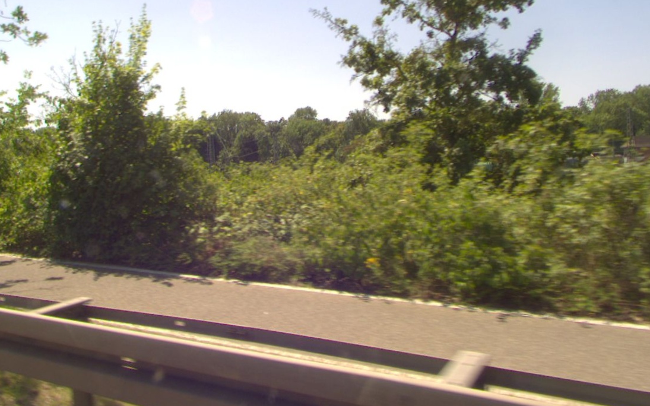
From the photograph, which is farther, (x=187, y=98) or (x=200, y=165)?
(x=200, y=165)

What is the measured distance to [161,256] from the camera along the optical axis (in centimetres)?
742

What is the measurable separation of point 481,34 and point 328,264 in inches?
292

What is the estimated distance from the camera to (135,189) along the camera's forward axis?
7.62 metres

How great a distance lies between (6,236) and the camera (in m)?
8.72

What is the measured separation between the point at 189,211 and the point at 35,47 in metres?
3.19

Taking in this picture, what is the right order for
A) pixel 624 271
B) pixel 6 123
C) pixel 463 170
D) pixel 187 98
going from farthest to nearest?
pixel 6 123, pixel 463 170, pixel 187 98, pixel 624 271

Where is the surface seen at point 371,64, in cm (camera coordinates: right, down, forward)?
(99, -290, 1282)

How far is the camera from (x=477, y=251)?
17.8 feet

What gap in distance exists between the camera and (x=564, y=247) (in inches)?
234

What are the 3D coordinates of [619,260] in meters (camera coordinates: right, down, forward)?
(2.71, 0.50, 5.91)

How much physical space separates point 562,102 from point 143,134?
356 inches

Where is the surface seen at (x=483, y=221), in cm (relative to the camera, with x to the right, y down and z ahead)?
(147, 16, 581)

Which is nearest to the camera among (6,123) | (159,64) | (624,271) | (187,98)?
(624,271)

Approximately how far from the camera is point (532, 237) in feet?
19.7

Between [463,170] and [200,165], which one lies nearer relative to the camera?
[200,165]

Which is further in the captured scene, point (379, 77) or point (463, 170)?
point (379, 77)

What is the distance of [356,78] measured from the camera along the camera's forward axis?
41.7 ft

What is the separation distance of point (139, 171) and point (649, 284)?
566cm

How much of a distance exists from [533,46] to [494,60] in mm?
784

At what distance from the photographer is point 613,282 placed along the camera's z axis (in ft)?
17.9

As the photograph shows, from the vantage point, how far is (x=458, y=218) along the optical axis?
5.88m

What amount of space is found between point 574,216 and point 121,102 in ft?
18.6
